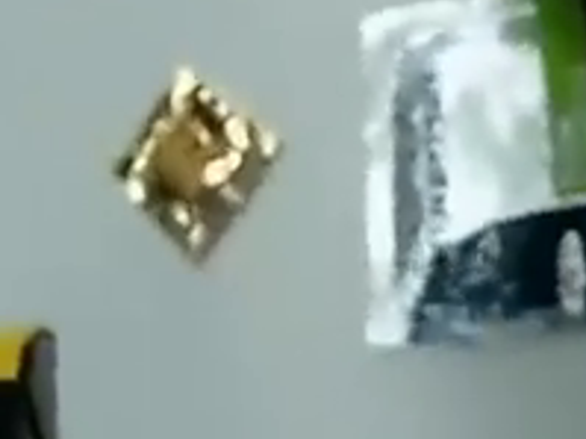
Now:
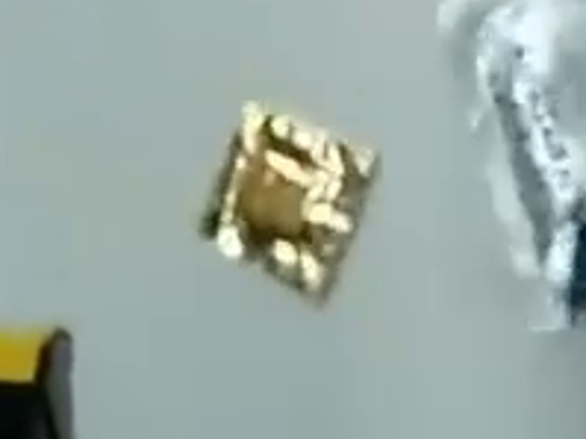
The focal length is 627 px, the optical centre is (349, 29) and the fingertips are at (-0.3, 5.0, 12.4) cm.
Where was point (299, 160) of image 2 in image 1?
[213, 130]
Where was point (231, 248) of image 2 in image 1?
[135, 194]
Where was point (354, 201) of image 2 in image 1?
[251, 178]
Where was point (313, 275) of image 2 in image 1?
[198, 236]
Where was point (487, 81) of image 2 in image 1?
[391, 99]
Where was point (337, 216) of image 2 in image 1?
[231, 188]
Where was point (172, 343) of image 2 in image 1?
[64, 274]
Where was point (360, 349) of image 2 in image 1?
[221, 316]
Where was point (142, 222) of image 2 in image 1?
[63, 162]
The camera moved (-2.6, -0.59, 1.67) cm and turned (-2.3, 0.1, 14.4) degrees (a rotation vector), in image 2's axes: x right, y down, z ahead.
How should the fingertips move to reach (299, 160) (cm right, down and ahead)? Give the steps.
In image 1: (213, 130)
Lens distortion: small
With the camera's turn undone = (213, 130) rotated by (2.3, -0.1, -14.4) degrees = (239, 135)
Shift in x = 239 - 299 = -60 px
Pixels from centre = 239 - 349 = -110 px
Depth = (focal length × move right - pixels from centre × move ahead) / shift = (627 × (-2.6) - (-110) × 1.67) / (-60) = (-1630.2 - (-183.7)) / (-60) = -1446.5 / (-60) = 24.1 cm
Right of the camera = (x - centre x) × depth / focal length = (299 - 349) × 24.1 / 627 = -1.9 cm
Down from the camera = (y - centre y) × depth / focal length = (160 - 29) × 24.1 / 627 = 5.0 cm
From the fingertips = (right, down, depth) - fingertips = (-1.9, 5.0, 24.1) - (-0.3, 5.0, 12.4) = (-1.6, 0.0, 11.7) cm
If I closed now, would that point be between the fingertips? no
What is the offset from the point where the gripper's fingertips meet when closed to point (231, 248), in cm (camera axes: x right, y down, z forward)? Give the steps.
In image 1: (135, 194)
Lens distortion: too large to triangulate
Estimated depth ≈ 24.3 cm
Right of the camera ≈ -4.9 cm
Down from the camera ≈ 9.0 cm
From the fingertips = (right, down, depth) - fingertips = (-4.9, 9.0, 24.3) - (-0.3, 5.0, 12.4) = (-4.6, 4.0, 11.9) cm
If I closed now, would that point be between the fingertips? no
